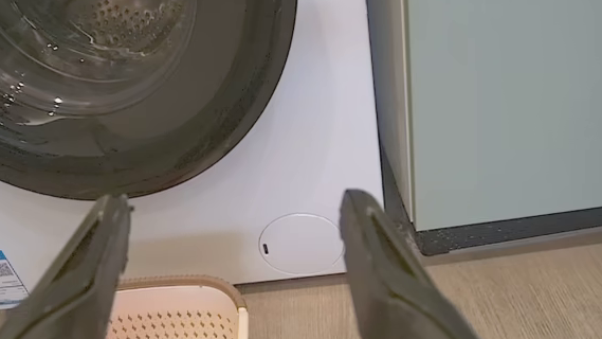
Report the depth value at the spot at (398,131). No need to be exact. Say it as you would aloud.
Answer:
sixty-two centimetres
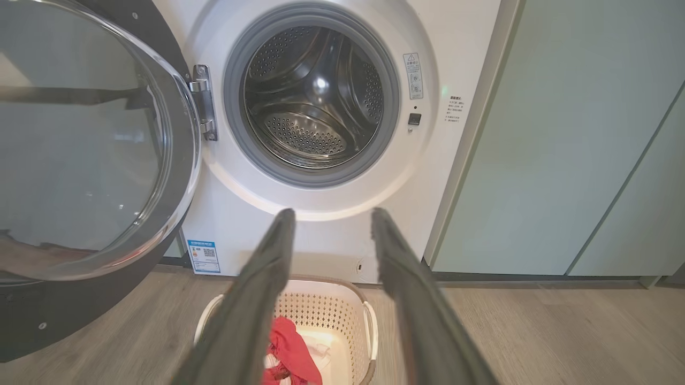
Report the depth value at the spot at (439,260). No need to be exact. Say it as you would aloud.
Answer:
sixty-eight centimetres
